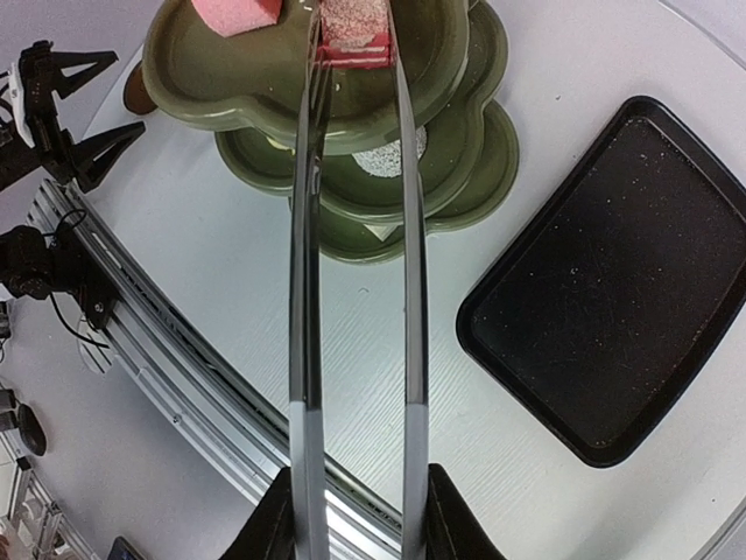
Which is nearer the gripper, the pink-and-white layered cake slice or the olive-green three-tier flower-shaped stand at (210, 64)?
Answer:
pink-and-white layered cake slice
